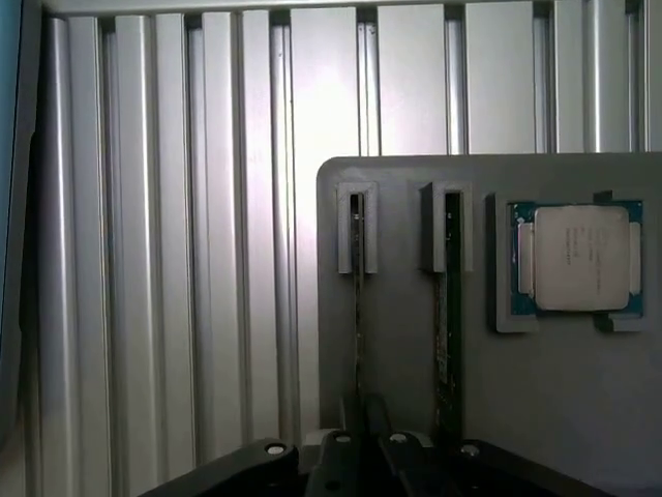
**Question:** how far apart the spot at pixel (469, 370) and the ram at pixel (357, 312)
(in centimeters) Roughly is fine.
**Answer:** It's about 6 cm.

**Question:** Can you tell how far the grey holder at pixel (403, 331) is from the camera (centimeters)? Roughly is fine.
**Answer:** I'd estimate 18 cm.

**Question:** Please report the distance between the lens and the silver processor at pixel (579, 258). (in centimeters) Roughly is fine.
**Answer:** Estimated at 16 cm.

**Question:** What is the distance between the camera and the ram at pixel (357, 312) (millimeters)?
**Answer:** Looks like 174 mm.

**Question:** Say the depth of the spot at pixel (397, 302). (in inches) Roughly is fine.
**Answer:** The spot at pixel (397, 302) sits about 7 in away.

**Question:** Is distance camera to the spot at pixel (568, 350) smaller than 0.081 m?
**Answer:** No

